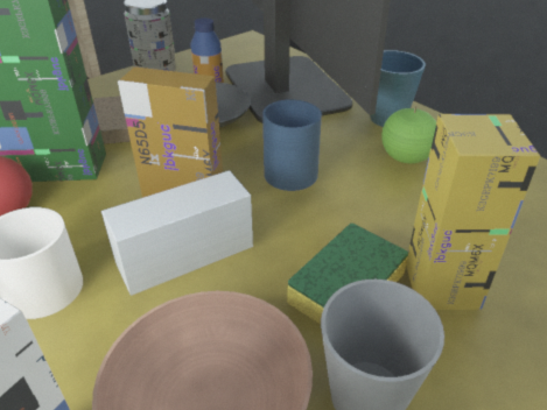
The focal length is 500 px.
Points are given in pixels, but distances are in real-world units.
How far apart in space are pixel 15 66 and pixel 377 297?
46.4 centimetres

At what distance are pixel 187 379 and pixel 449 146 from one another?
30.0 cm

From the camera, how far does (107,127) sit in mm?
735

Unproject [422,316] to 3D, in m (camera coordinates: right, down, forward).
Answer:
(0.119, 0.088, 0.395)

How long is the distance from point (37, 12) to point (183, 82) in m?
0.166

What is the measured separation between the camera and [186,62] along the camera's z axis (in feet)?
3.165

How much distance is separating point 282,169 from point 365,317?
0.261 m

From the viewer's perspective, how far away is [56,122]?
62.1 cm

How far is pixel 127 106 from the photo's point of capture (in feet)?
1.822

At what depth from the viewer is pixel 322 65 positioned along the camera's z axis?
0.704m

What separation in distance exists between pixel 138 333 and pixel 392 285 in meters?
0.221

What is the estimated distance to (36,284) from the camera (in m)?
0.482

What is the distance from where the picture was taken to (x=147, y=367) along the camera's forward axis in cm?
44.6

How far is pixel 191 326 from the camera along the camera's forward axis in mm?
471

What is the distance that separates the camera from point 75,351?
0.478m

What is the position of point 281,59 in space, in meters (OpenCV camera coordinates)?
(0.014, -0.237, 0.812)

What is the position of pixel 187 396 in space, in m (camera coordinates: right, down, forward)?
(-0.072, 0.161, 0.436)
